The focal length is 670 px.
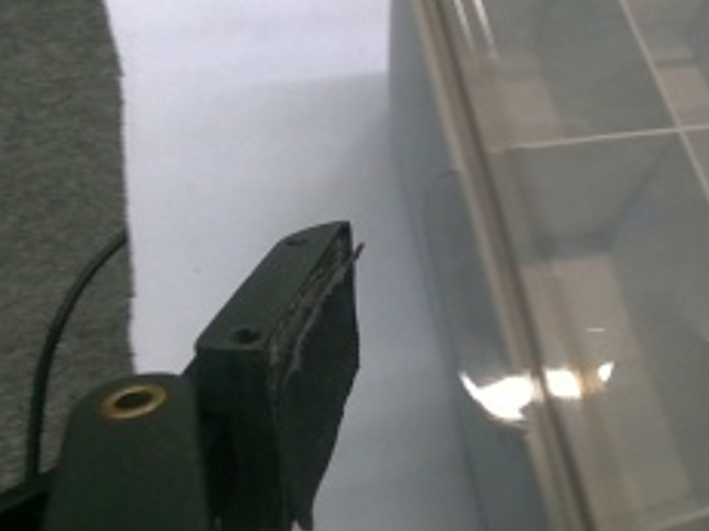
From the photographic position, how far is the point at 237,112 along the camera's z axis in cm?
21.4

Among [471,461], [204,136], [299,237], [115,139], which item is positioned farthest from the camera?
[115,139]

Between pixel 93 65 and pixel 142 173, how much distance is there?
2.875ft

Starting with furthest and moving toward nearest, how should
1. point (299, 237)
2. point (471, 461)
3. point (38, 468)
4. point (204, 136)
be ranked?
point (38, 468) → point (204, 136) → point (471, 461) → point (299, 237)

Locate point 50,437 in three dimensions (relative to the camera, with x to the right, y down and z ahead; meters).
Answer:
(-0.320, 0.184, 0.795)

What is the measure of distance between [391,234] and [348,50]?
7.0 centimetres

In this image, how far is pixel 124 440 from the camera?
6.6 centimetres

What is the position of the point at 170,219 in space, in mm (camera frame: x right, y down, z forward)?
(-50, -13, 199)

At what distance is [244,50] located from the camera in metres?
0.223

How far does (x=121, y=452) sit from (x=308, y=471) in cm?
2.4

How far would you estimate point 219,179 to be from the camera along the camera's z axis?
0.204 meters

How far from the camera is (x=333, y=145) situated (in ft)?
0.688

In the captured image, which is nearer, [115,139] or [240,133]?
[240,133]

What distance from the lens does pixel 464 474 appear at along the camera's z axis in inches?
6.71

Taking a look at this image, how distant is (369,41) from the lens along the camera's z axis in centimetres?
22.6

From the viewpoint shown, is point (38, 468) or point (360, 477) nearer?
point (360, 477)

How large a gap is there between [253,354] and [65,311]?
2.764ft

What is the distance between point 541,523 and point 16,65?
1.058 metres

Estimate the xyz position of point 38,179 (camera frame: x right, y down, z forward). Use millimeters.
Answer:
(-392, -111, 918)

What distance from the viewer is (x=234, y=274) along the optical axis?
192 mm

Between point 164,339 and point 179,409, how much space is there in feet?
0.395

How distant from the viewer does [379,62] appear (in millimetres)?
222

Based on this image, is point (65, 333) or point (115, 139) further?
point (115, 139)
